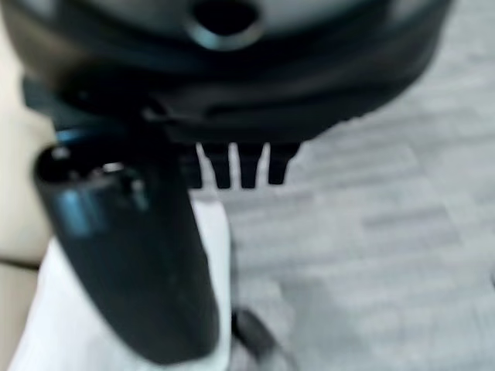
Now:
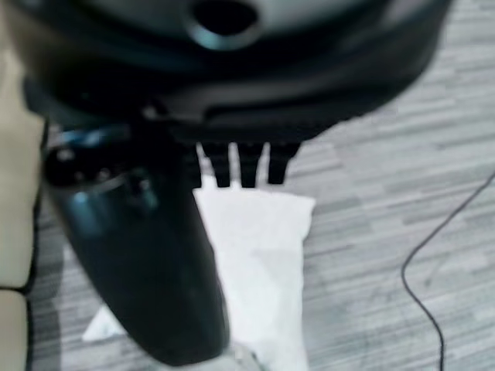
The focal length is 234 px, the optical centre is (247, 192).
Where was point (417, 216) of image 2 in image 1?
out of view
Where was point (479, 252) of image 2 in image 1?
out of view
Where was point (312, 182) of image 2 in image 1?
[403, 197]
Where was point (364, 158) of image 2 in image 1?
[464, 172]
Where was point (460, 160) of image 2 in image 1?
out of view
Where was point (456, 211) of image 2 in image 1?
out of view
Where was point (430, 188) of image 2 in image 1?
out of view
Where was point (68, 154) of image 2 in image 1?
on the gripper
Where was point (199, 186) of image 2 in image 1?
on the gripper
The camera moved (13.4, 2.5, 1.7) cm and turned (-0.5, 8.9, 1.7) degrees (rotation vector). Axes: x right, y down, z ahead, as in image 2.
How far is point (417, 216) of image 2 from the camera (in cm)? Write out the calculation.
Match in image 1: out of view, so can't triangulate
Estimated depth ≈ 64.9 cm
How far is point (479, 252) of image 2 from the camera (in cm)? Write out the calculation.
Match in image 1: out of view, so can't triangulate
Estimated depth ≈ 60.5 cm
